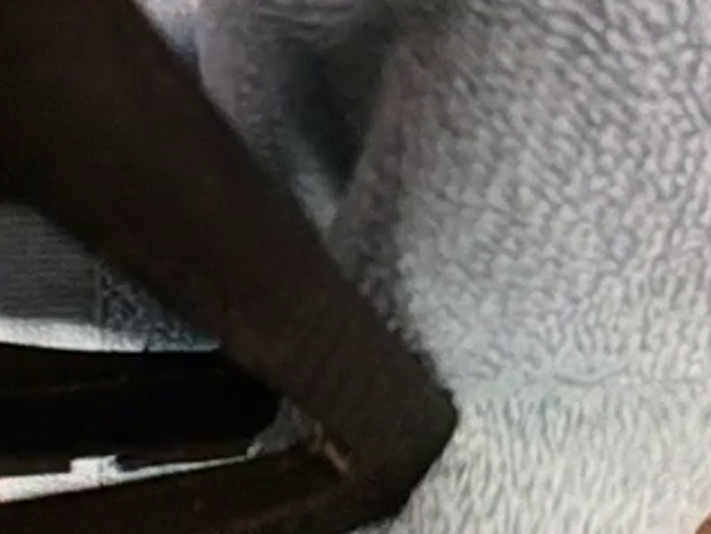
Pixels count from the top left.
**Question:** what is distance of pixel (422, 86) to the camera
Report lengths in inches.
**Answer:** approximately 3.1 in

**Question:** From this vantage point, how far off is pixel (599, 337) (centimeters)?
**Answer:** approximately 7.7 cm

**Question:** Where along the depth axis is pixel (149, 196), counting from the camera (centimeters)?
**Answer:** approximately 3.8 cm

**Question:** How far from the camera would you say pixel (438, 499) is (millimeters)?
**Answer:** approximately 78 mm

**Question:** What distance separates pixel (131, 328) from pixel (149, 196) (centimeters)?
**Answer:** approximately 7.4 cm

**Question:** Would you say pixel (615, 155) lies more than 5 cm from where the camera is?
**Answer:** yep

